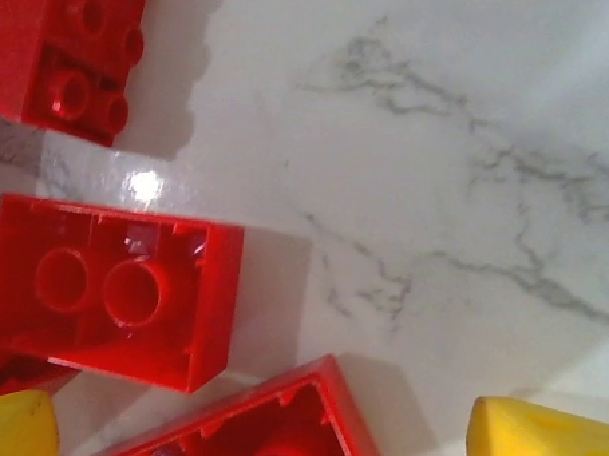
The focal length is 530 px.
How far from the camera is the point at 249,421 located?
0.333 ft

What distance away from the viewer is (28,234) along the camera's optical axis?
0.341 ft

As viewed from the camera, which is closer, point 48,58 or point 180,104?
point 48,58

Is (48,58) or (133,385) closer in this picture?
(48,58)

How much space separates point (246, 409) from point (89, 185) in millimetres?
69

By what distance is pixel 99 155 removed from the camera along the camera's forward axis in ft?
0.41

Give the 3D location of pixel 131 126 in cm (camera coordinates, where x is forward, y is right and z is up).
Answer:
(12.3, -4.2, 2.5)

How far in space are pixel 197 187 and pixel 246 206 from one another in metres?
0.01

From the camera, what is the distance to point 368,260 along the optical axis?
0.367 ft

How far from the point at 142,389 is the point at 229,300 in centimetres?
3.5

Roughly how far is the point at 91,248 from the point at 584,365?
0.320ft

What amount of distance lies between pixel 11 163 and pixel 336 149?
8.4 cm

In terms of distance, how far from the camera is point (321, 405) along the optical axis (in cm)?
9.9

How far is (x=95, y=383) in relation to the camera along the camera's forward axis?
0.405ft

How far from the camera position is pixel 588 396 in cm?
10.4

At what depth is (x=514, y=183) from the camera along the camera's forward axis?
0.351 feet

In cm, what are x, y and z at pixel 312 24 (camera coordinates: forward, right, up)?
(11.6, 0.2, 4.5)

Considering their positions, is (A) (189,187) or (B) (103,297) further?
(A) (189,187)

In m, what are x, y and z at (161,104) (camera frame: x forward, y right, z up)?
(0.122, -0.034, 0.029)

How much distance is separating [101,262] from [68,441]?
0.176 ft

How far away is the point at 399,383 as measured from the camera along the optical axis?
0.361 ft
